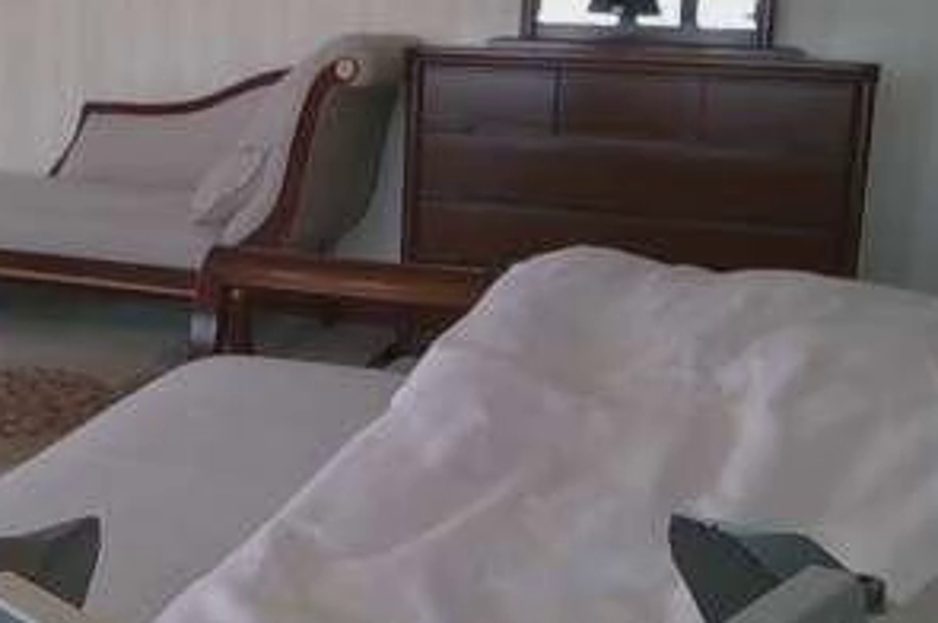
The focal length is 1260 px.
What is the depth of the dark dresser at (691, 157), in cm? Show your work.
Real size: about 113.6 cm
Endpoints: (409, 150), (867, 162)
Size in pixels = sqrt((867 - 409)^2 + (162 - 150)^2) = 458 px
Depth = focal length * real size / size in pixels = 1260 * 113.6 / 458 = 312.5 cm
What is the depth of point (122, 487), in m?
1.33
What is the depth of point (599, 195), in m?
3.23
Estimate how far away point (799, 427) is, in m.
1.03
